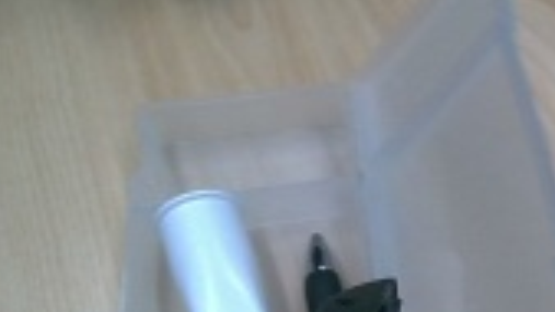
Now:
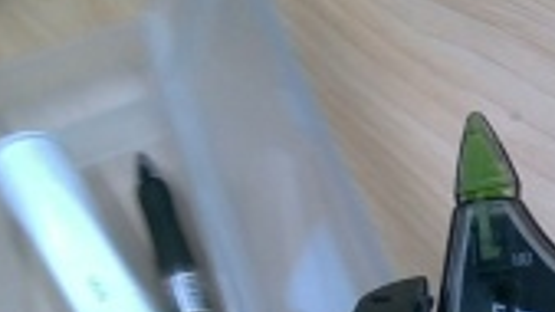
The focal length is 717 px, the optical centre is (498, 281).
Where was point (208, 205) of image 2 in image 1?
hidden
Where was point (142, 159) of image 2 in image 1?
[317, 241]
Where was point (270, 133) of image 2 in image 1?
[456, 242]
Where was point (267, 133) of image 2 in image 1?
[452, 241]
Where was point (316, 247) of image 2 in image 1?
out of view
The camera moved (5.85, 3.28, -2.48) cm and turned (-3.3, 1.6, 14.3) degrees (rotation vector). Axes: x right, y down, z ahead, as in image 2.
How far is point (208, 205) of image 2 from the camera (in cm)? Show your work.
In image 1: hidden, so can't triangulate
Depth ≈ 24.9 cm
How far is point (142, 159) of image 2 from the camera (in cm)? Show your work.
In image 1: (317, 241)
Lens distortion: small
Without the rotation = (317, 241) rotated by (3.3, -1.6, -14.3) degrees = (286, 248)
Parallax in x = 286 − 142 = 144 px
Pixels from centre = 286 − 498 = -212 px
Depth = (focal length × move right − pixels from centre × move ahead) / parallax = (717 × 5.85 − (-212) × (-2.48)) / 144 = (4194.45 − 525.76) / 144 = 3668.69 / 144 = 25.5 cm
